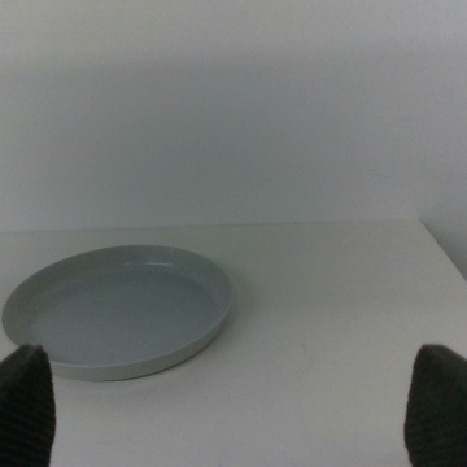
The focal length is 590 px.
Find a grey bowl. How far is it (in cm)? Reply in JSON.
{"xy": [123, 306], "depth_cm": 50.0}
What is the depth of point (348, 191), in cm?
64.4
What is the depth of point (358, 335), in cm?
46.1
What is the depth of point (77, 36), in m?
0.582
